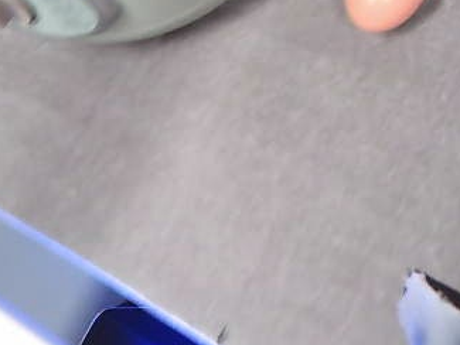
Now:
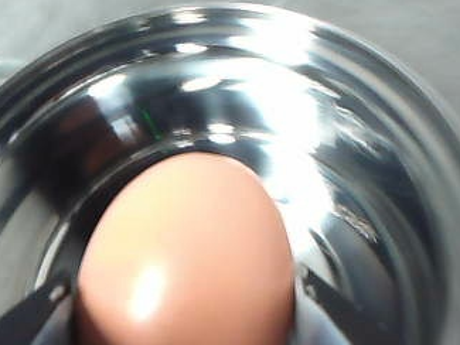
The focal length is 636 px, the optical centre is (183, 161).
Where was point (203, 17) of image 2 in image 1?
out of view
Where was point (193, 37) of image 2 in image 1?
out of view
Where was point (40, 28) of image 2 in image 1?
out of view
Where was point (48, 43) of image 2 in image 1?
out of view
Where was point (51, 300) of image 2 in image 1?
on the gripper
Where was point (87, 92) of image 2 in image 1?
out of view
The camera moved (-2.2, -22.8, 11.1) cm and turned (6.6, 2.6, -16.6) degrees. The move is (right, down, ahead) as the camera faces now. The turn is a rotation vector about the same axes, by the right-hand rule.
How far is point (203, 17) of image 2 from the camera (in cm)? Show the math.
Same point in image 1: out of view, so can't triangulate
Estimated depth ~ 27.8 cm
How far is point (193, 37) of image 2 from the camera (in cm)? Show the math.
Same point in image 1: out of view, so can't triangulate
Estimated depth ~ 28.3 cm
